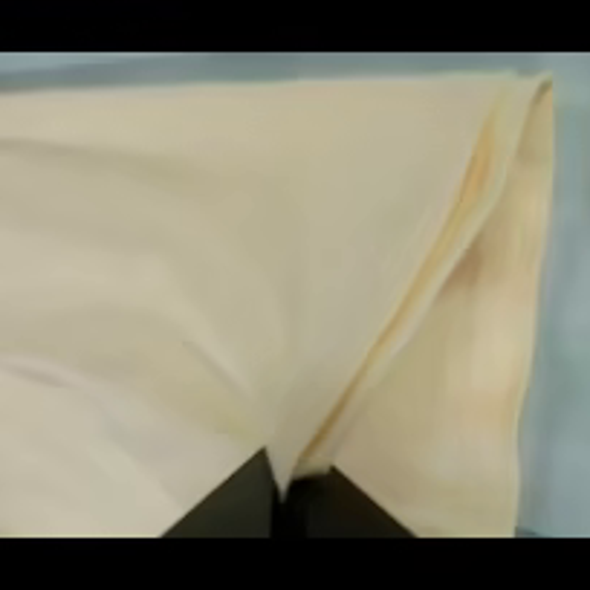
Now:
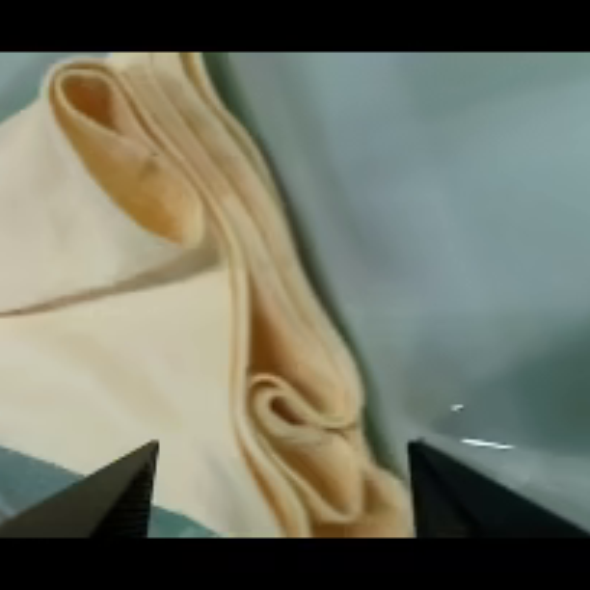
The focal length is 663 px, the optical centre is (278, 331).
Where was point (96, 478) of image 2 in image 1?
on the gripper
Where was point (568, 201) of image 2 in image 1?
out of view
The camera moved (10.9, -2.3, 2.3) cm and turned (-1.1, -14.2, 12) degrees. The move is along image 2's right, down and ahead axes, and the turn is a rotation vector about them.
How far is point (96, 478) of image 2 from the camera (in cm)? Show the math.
Same point in image 1: it moves with the camera, so can't triangulate
Depth ≈ 16.3 cm
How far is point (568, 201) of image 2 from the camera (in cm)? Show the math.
Same point in image 1: out of view, so can't triangulate
Depth ≈ 12.2 cm
